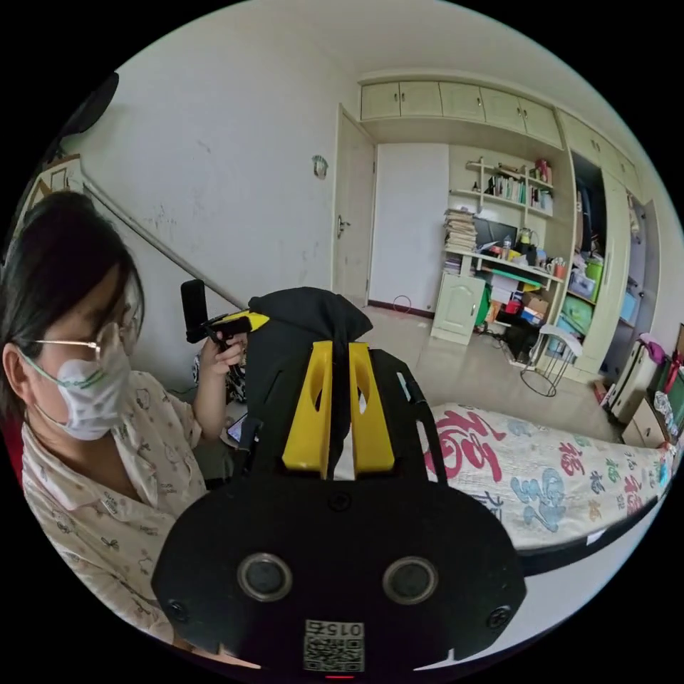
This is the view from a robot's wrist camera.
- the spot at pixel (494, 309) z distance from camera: 224 centimeters
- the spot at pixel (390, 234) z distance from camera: 285 centimeters
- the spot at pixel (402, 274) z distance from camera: 307 centimeters
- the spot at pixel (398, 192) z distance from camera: 247 centimeters
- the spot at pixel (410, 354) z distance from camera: 214 centimeters
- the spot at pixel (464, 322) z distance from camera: 227 centimeters
